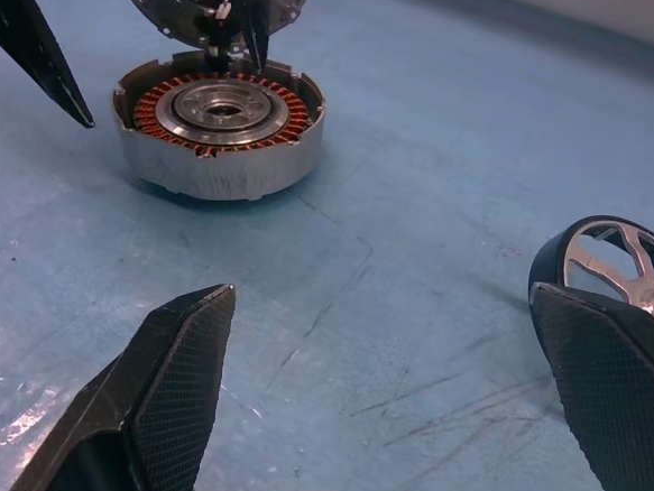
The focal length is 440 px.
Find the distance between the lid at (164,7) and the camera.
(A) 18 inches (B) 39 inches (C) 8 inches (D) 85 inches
C
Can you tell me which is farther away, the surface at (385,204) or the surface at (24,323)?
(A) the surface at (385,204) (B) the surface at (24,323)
A
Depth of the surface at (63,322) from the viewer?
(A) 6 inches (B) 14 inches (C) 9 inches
A
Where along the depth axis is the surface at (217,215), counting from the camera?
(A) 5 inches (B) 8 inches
B
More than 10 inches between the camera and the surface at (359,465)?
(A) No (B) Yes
A
